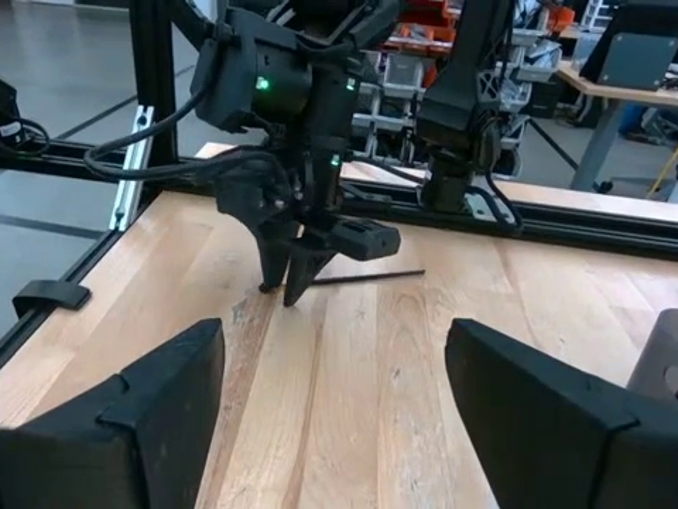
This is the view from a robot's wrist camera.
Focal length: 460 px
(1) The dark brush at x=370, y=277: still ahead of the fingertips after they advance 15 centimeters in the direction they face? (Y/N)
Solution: Y.
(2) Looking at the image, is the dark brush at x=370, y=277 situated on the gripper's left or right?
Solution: Right.
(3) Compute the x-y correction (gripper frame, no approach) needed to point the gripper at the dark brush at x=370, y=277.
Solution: 7.1 centimeters right, 13.0 centimeters down.
